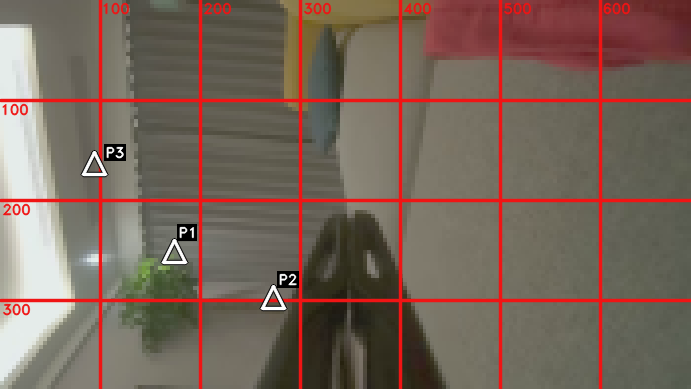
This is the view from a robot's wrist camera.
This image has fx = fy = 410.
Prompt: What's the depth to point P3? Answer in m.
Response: Point P3 has a depth from the camera of 3.8 m.

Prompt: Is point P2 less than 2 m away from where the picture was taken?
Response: no

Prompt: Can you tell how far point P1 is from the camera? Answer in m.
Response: The depth of point P1 is 4.3 m.

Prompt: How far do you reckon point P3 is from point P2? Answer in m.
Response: Point P2 lies at a distance from point P3 of about 2.1 m.

